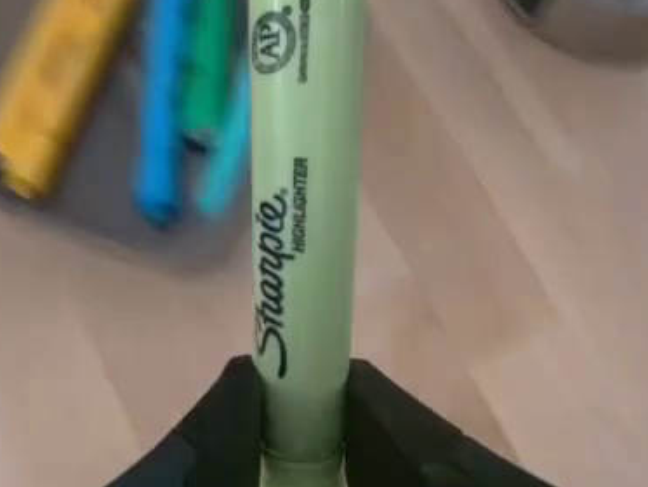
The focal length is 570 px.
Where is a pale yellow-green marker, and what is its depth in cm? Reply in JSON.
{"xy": [304, 21], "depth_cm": 8.0}
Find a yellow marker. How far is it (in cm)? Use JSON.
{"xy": [33, 112], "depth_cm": 26.5}
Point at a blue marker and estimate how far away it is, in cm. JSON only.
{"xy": [160, 143], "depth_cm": 26.7}
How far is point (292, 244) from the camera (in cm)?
9.0
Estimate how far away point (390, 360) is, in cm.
25.4
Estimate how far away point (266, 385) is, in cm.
9.6
